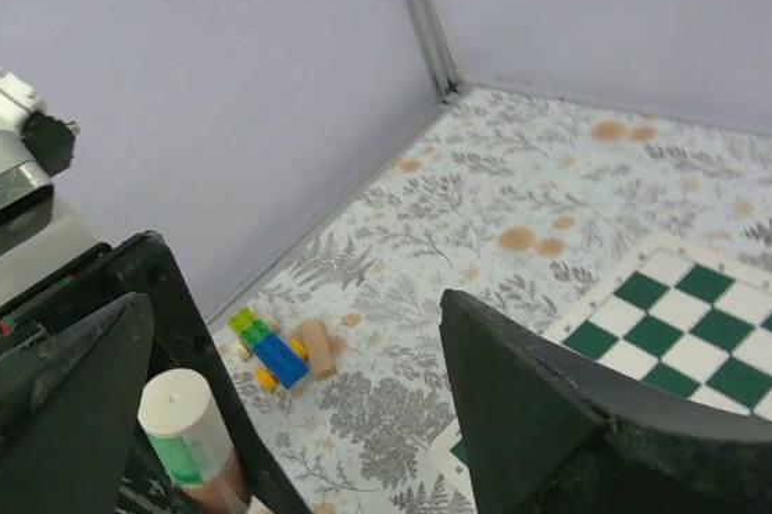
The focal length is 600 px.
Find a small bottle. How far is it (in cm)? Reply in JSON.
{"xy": [179, 416], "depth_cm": 17.9}
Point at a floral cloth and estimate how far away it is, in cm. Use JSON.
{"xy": [539, 182], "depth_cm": 73.5}
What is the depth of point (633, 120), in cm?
74.3
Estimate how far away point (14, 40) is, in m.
0.626
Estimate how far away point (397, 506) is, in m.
0.526
